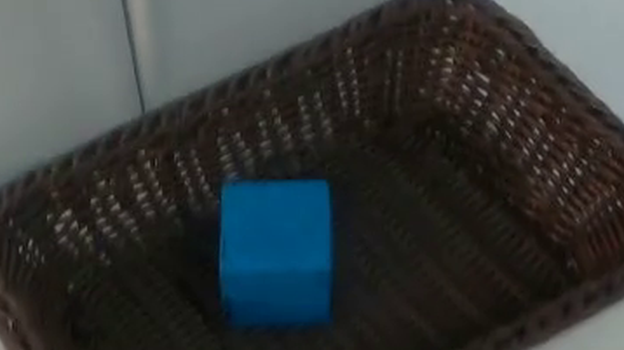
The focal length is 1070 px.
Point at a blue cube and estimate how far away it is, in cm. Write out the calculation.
Location: (274, 256)
Edge pixels: (276, 181), (276, 326)
Size in the image = 326 - 181 = 145 px
True size ≈ 6.8 cm
Distance = focal length * true size / size in the image = 1070 * 6.8 / 145 = 50.2 cm
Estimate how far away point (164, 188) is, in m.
0.524
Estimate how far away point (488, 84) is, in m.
0.536
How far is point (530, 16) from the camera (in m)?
0.620
